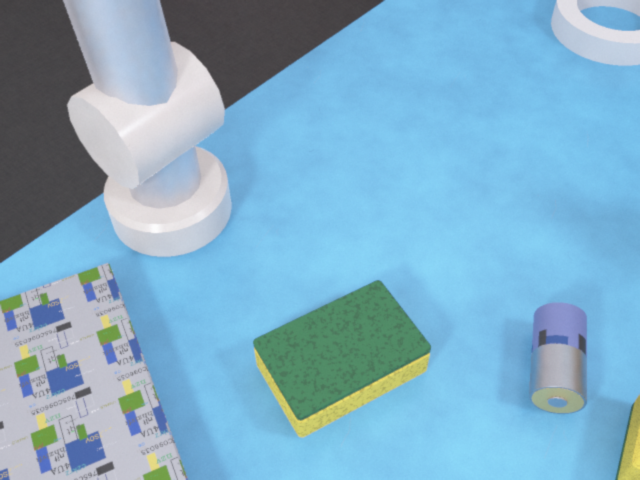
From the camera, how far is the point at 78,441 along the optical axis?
16.46 inches

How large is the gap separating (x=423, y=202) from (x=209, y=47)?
151.9 cm

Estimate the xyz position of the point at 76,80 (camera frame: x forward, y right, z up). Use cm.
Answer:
(187.5, -62.0, 40.6)

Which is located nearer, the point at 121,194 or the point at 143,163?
the point at 143,163

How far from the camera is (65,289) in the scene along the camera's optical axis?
19.12 inches

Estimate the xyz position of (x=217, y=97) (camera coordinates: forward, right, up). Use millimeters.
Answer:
(478, -67, 93)

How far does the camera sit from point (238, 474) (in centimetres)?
43.0

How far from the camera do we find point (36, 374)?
44.6 centimetres

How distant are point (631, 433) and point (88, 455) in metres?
0.310

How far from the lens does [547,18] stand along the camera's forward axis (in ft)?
2.341

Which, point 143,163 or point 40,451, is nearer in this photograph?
point 40,451

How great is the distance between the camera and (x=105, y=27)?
0.408 metres

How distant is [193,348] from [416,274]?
0.534 ft

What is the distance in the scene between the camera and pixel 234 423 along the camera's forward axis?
1.478 ft

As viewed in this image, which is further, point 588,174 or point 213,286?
point 588,174

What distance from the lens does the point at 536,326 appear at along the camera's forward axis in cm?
46.6

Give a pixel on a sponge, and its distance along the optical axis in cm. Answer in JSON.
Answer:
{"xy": [341, 357], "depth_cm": 44.5}

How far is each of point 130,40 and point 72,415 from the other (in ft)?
0.717
